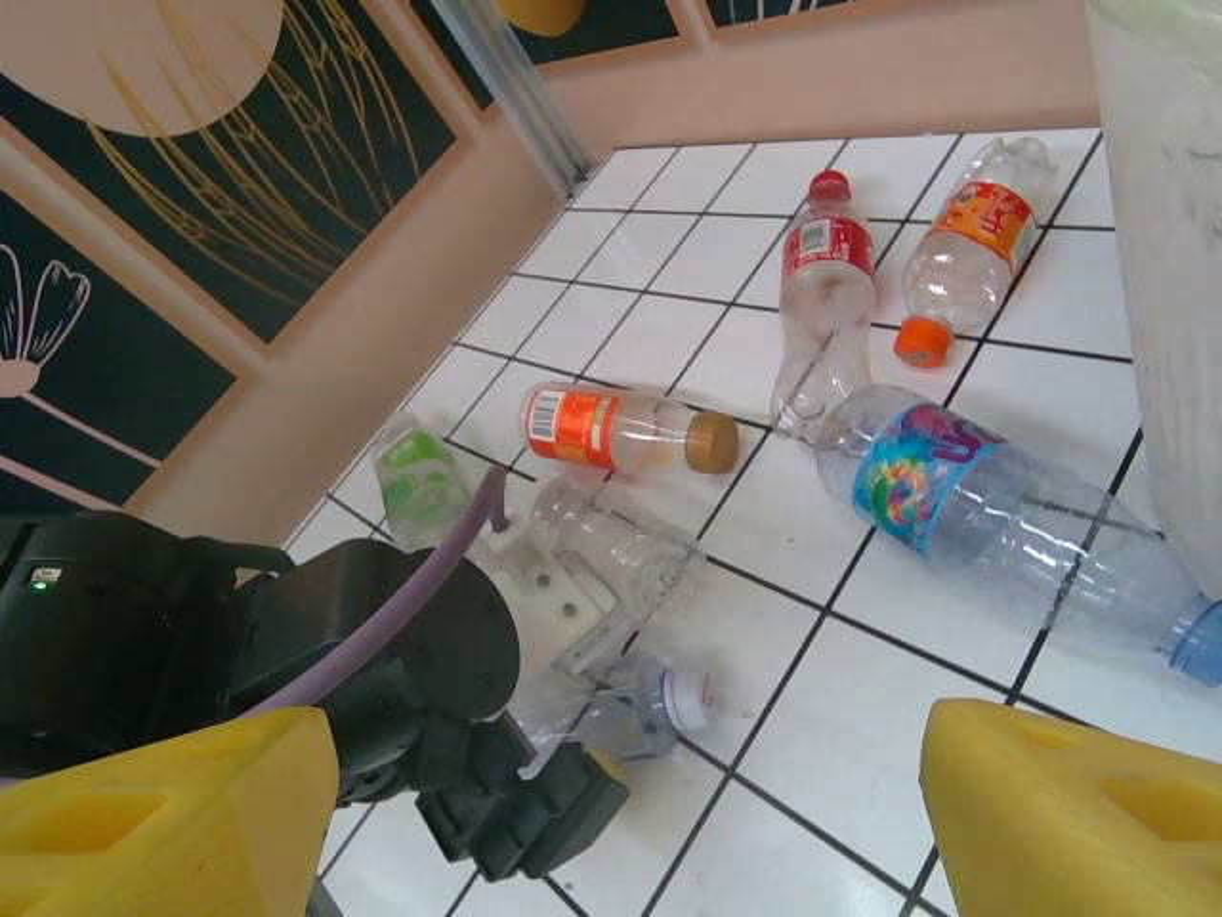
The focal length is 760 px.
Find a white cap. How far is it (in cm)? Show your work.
Pixel: (690, 698)
Opposite edges: (689, 671), (689, 730)
Apparent span = 730 − 671 = 59 px
Actual span ≈ 3.0 cm
Depth = focal length × actual span ÷ apparent span = 760 × 3.0 ÷ 59 = 38.6 cm
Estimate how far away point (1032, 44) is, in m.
0.510
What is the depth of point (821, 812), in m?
0.354
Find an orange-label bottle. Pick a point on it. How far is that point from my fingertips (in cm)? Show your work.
Where the fingertips would meet: at (627, 744), depth ≈ 9.3 cm
Orange-label bottle: at (986, 211), depth ≈ 45.0 cm
Ahead = object depth − fingertip depth = 45.0 − 9.3 = 35.7 cm
Right of the fingertips ≈ 22.4 cm
Down from the fingertips ≈ -18.8 cm
Straight-line distance = √(ahead² + right² + down²) = √(35.7² + 22.4² + (-18.8)²) = 46.1 cm
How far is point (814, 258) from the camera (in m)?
0.489
